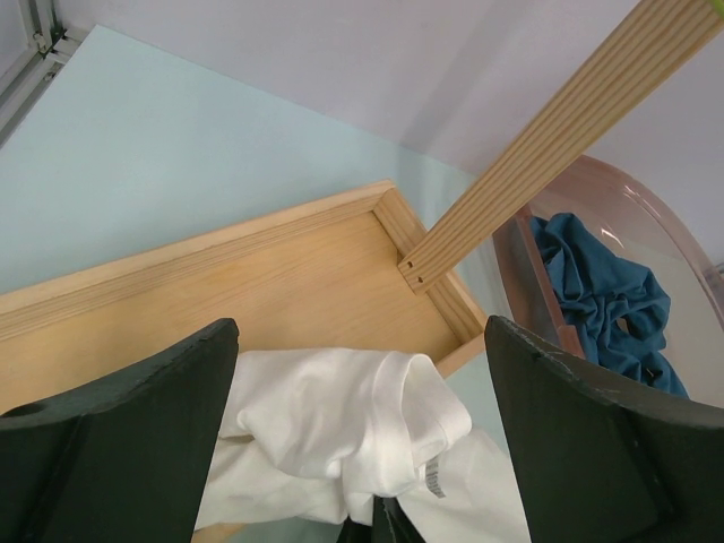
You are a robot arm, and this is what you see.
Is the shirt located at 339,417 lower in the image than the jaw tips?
Yes.
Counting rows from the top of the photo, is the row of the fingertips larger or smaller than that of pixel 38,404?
The row number is smaller for the fingertips.
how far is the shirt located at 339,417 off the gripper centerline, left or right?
For the fingers to line up with the shirt located at 339,417, the hand should shift 0.6 in to the left.
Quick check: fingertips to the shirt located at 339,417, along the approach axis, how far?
The shirt located at 339,417 lies ahead of the gripper tips, along the gripper axis, by 1.4 in.
